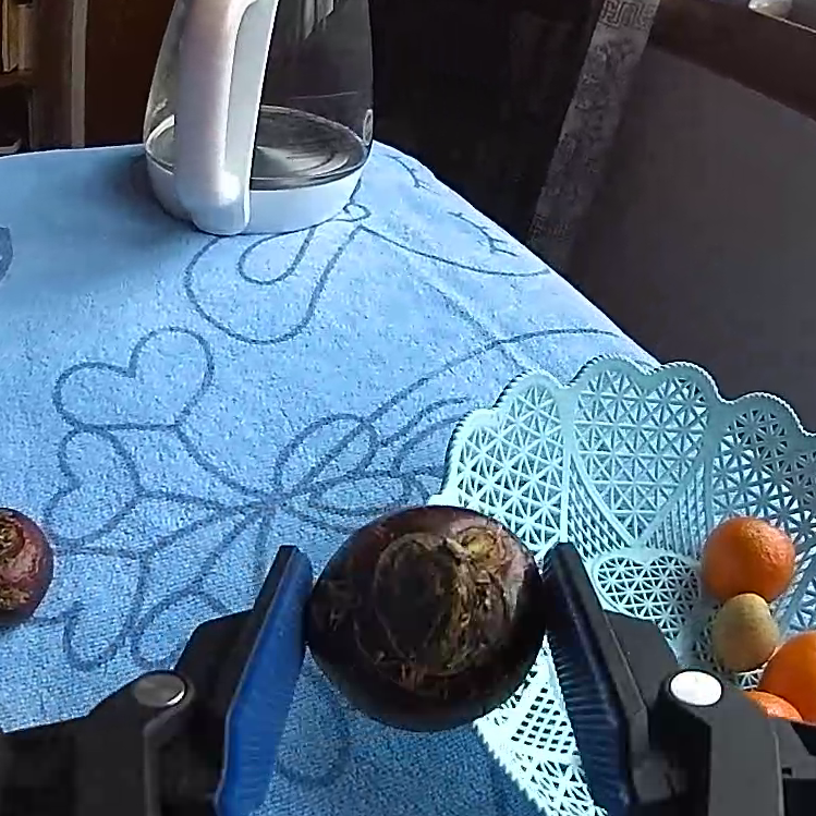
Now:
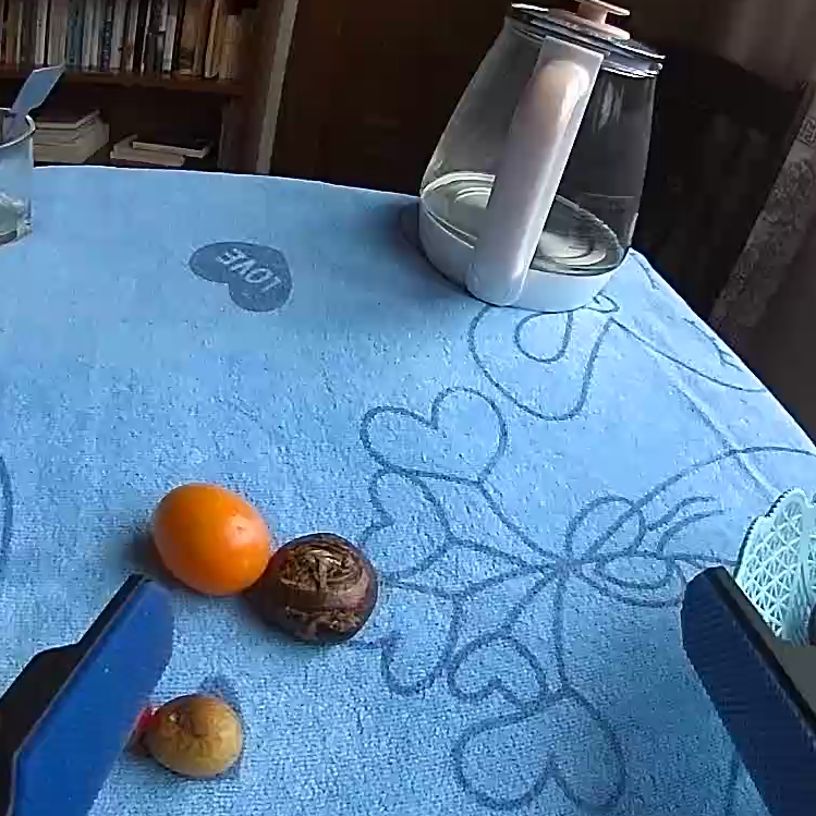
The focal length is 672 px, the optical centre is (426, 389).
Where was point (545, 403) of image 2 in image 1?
[262, 327]
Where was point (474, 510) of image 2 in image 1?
[168, 456]
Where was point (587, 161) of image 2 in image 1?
[292, 64]
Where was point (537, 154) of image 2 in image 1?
[209, 63]
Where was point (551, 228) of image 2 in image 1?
[272, 141]
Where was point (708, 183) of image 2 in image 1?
[513, 81]
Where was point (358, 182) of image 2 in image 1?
hidden
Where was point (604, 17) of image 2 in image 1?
out of view
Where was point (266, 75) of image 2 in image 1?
[65, 57]
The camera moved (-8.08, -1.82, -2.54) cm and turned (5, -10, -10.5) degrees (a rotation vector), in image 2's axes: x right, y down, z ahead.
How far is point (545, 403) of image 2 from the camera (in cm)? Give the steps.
Same point in image 1: (262, 327)
Lens distortion: small
With the camera's turn undone = (262, 327) rotated by (-5, 10, 10.5) degrees = (391, 369)
Disparity in x = 391 − 545 = -154 px
Pixels from centre = 391 − 426 = -35 px
Depth = (focal length × move right − pixels from centre × move ahead) / disparity = (672 × (-8.08) − (-35) × (-2.54)) / (-154) = (-5429.76 − 88.9) / (-154) = -5518.66 / (-154) = 35.8 cm
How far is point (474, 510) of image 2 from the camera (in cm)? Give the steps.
Same point in image 1: (168, 456)
Lens distortion: too large to triangulate
Estimated depth ≈ 28.0 cm
